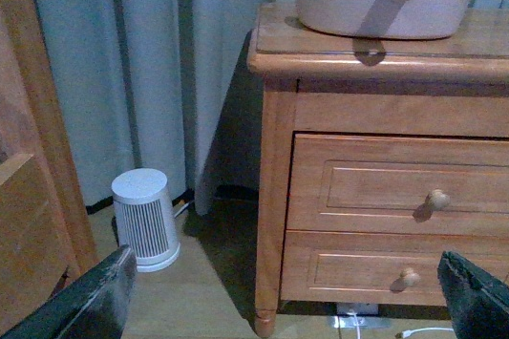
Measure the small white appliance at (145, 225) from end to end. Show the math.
Actual size ≈ 21.9 cm
Edge pixels: (134, 170), (155, 270)
Size in pixels = sqrt((155 - 134)^2 + (270 - 170)^2) = 102 px
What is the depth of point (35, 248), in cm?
47.5
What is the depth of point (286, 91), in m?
0.41
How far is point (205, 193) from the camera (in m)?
0.89
